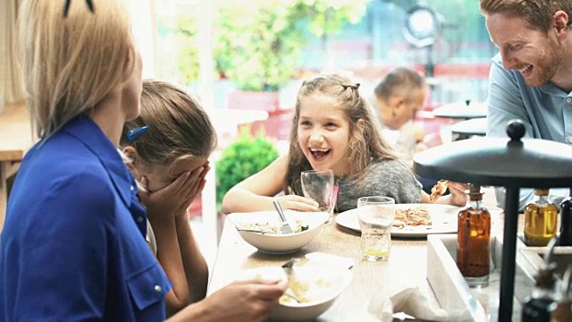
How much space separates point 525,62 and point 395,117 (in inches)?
72.3

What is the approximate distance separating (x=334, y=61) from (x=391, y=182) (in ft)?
7.69

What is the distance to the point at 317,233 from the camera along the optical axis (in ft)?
5.58

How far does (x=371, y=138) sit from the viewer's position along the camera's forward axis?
247cm

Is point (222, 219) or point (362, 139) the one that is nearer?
point (362, 139)

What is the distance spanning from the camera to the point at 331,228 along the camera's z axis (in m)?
1.96

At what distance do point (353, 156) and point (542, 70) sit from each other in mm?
684

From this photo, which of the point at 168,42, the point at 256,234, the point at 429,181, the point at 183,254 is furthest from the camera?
the point at 168,42

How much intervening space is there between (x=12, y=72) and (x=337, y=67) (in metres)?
2.08

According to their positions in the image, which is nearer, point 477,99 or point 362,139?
point 362,139

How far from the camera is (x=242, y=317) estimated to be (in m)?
1.15

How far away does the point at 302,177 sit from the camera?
6.61ft

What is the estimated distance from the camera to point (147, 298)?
1.16m

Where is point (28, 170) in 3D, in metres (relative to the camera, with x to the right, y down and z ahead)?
(-0.41, 0.01, 1.08)

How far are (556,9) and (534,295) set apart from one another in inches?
59.0

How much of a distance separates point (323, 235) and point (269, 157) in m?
2.55

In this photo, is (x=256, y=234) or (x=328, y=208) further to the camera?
(x=328, y=208)

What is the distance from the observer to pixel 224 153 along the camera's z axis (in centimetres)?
443

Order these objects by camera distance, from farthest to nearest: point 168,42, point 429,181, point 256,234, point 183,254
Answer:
1. point 168,42
2. point 429,181
3. point 183,254
4. point 256,234

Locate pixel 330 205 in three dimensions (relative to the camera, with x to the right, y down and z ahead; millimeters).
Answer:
(130, 130, 2014)

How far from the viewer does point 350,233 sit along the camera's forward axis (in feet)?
6.23

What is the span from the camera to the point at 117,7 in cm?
110

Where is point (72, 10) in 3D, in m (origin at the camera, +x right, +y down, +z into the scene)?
(-0.33, -0.24, 1.08)
